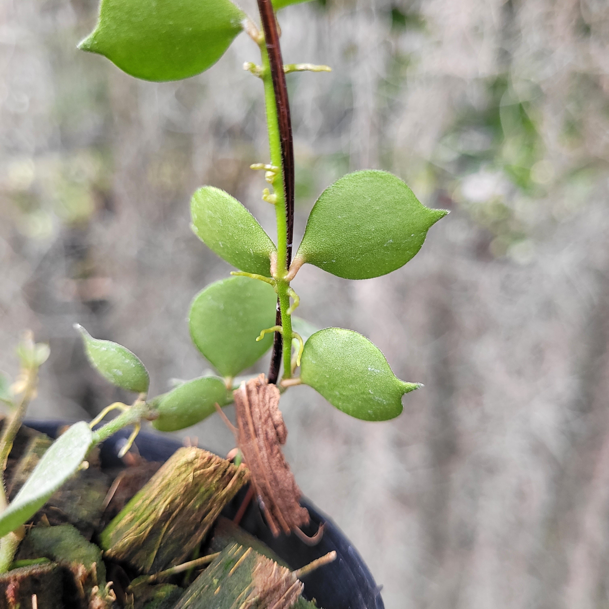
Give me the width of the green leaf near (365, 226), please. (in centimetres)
1.5 centimetres
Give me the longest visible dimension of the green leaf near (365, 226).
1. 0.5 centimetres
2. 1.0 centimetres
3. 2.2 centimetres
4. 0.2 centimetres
3
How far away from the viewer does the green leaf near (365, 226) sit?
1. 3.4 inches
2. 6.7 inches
1
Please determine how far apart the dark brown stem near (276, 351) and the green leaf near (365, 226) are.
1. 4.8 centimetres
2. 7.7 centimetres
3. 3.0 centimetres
3
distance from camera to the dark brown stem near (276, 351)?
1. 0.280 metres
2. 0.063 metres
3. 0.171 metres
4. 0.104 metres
4
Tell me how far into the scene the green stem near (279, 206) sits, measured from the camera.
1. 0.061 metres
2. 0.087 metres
2
